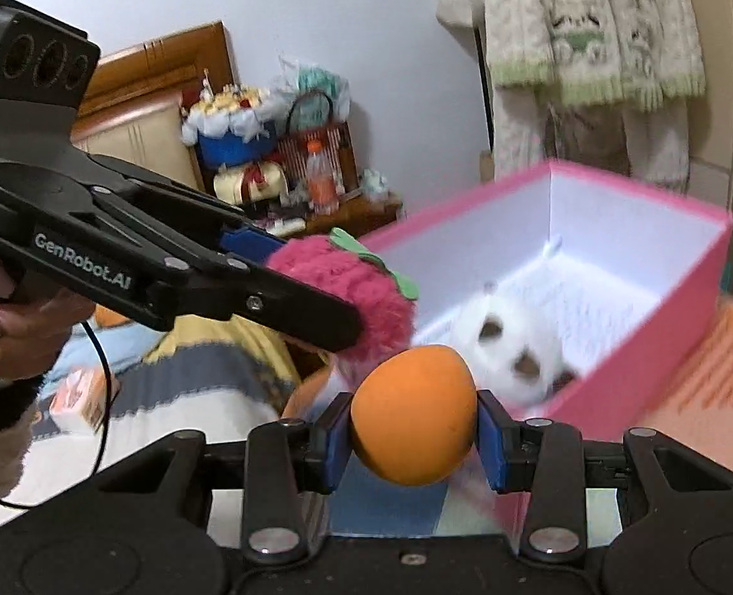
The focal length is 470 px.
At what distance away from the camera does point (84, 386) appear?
0.75 metres

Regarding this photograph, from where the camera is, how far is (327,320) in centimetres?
15.2

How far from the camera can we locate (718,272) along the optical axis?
30.7cm

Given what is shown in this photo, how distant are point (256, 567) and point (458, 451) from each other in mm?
81

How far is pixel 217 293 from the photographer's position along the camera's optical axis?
0.13m

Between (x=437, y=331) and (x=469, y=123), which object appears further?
(x=469, y=123)

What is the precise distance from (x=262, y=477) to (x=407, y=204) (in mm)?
1528

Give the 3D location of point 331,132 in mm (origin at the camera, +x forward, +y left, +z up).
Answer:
(1276, 103, 461)

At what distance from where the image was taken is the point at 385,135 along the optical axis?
1.44m

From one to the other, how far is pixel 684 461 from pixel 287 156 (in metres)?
1.26

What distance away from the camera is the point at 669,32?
77.9cm

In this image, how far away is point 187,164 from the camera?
1.14 metres

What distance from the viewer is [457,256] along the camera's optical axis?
416 mm

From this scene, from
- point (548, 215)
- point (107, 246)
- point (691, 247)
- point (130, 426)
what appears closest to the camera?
point (107, 246)

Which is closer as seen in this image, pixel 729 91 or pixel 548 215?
pixel 548 215

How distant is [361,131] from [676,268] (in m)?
1.19

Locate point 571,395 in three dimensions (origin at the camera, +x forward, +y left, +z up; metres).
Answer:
(0.198, -0.092, -0.045)
